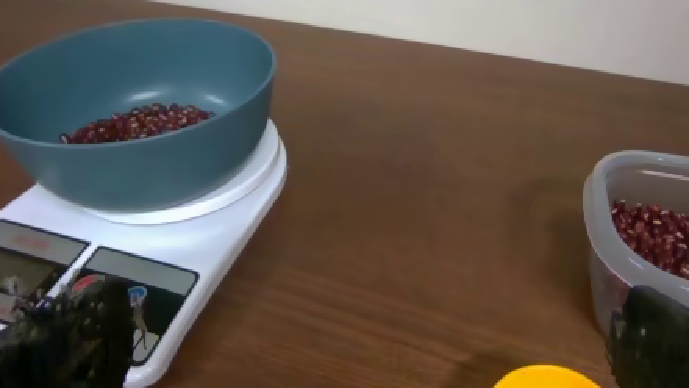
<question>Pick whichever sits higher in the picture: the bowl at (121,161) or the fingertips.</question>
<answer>In the picture, the bowl at (121,161) appears higher than the fingertips.</answer>
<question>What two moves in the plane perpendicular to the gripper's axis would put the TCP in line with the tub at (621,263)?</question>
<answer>The alignment correction needed for the tub at (621,263) in the gripper frame is 5 inches right and 4 inches down.</answer>
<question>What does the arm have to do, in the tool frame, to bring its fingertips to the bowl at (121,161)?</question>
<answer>The gripper should go 5 inches left, 2 inches down and 6 inches forward.</answer>
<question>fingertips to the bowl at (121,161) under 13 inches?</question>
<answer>Yes.</answer>
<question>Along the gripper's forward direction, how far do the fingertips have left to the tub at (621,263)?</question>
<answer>Looks like 5 inches.</answer>
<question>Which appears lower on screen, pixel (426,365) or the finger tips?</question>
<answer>Pixel (426,365) is lower in the picture.</answer>
